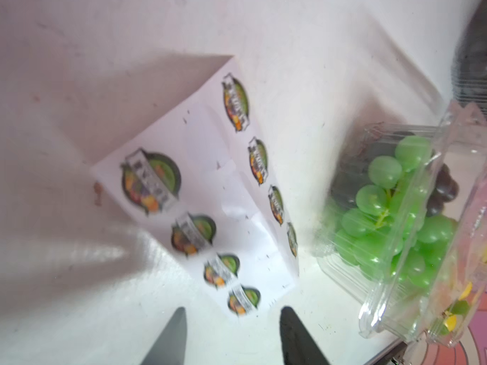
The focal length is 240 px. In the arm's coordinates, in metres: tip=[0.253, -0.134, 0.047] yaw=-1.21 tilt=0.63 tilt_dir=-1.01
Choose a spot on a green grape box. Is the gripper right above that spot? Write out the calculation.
Green grape box: pixel (406, 217)
Spot straight below the gripper: (196, 274)
Error right in the image ≈ 0.109 m
Error up in the image ≈ 0.018 m
Image right, in the arm's axes = (cos(yaw), sin(yaw)) = (cos(-1.21), sin(-1.21)) = (0.353, -0.936)
Image up, in the arm's axes = (-sin(yaw), cos(yaw)) = (0.936, 0.353)
Move = error right × image right + error up × image up = 0.109 × (0.353, -0.936) + 0.018 × (0.936, 0.353) = (0.055, -0.096) m
Goal = tip + move = (0.253, -0.134) + (0.055, -0.096) = (0.308, -0.230) m
Length of the move = √(0.055² + (-0.096)²) = 0.111 m
Lined up (within 0.02 m)? 0.111 ≥ 0.02, so no
